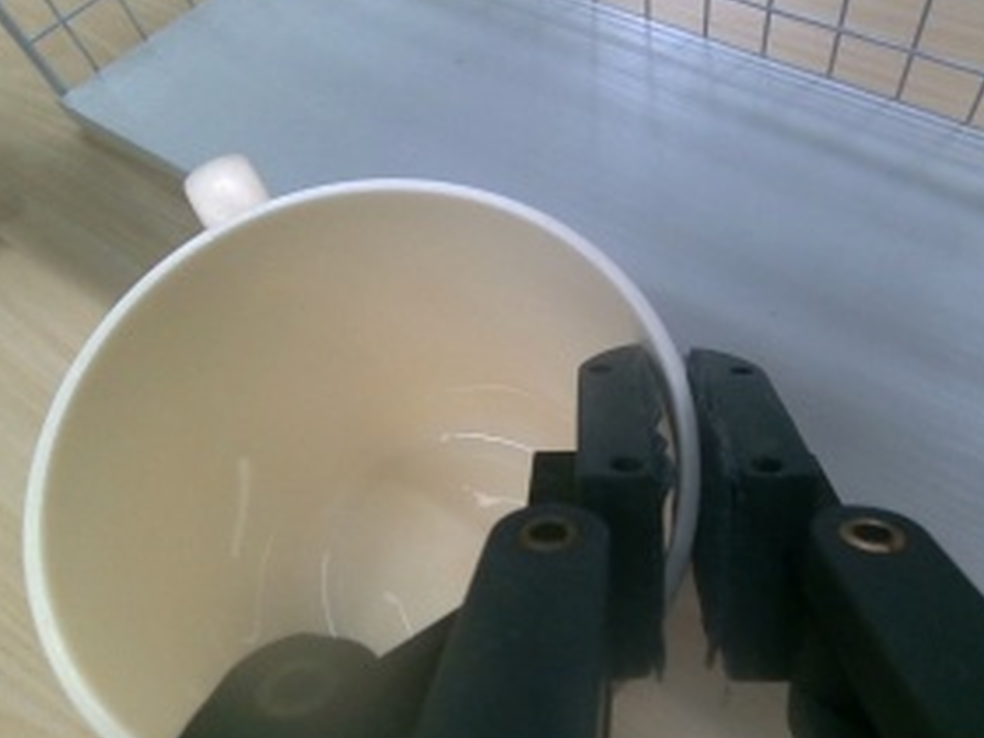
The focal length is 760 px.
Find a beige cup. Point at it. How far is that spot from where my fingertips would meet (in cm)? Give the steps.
Where the fingertips would meet: at (657, 425), depth ≈ 11.2 cm
Beige cup: at (316, 393), depth ≈ 16.8 cm
Ahead = object depth − fingertip depth = 16.8 − 11.2 = 5.6 cm
Right of the fingertips ≈ -7.1 cm
Down from the fingertips ≈ -0.3 cm
Distance = √(ahead² + right² + down²) = √(5.6² + (-7.1)² + (-0.3)²) = 9.0 cm
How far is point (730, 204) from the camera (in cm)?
24.3
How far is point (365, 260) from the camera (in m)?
0.152
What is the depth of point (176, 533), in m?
0.130
